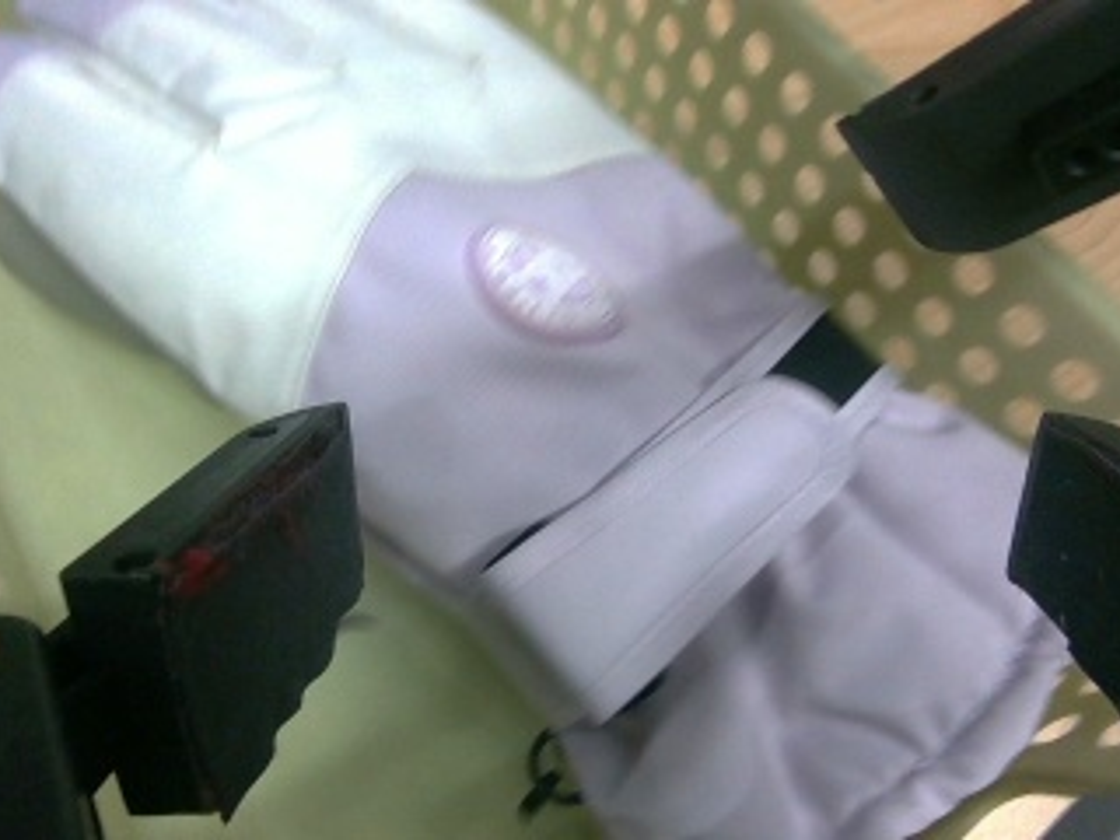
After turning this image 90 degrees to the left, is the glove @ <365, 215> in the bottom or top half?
bottom
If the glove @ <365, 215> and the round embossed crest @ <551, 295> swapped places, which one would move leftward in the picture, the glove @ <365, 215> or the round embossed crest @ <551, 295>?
the round embossed crest
